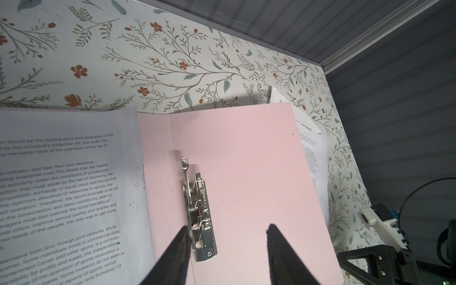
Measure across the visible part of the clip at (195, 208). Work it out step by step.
Actual size ≈ 3.0 cm
Opposite edges: (187, 210), (209, 207)
Size in pixels = √((209 - 187)² + (210 - 207)²) = 22 px
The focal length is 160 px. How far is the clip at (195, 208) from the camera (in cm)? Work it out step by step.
Depth = focal length · actual size / size in pixels = 160 · 3.0 / 22 = 21.8 cm
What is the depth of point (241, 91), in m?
0.35
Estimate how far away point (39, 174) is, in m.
0.16
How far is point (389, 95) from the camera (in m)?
0.53
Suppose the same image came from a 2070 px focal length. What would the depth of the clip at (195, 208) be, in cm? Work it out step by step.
Depth = focal length · actual size / size in pixels = 2070 · 3.0 / 22 = 282.3 cm
